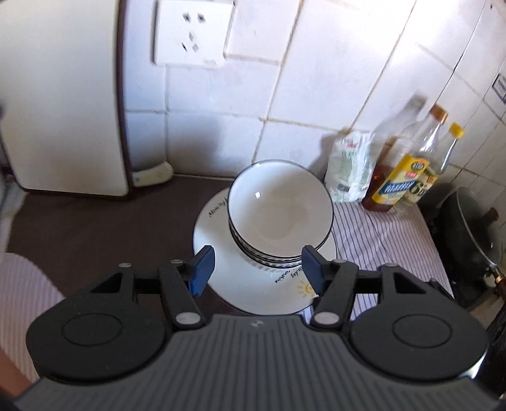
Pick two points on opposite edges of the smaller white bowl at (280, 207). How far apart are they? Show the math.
Real span ≈ 11.7 cm
Opposite edges: (228, 199), (332, 219)
Apparent span = sqrt((332 - 228)^2 + (219 - 199)^2) = 106 px
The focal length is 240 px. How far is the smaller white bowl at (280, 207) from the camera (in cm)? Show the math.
Depth = focal length * real span / apparent span = 240 * 11.7 / 106 = 26.5 cm
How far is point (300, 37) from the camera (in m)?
0.250
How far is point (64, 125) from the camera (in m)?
0.249
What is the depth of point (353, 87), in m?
0.313
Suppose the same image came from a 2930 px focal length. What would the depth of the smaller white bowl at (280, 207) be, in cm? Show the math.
Depth = focal length * real span / apparent span = 2930 * 11.7 / 106 = 323.4 cm
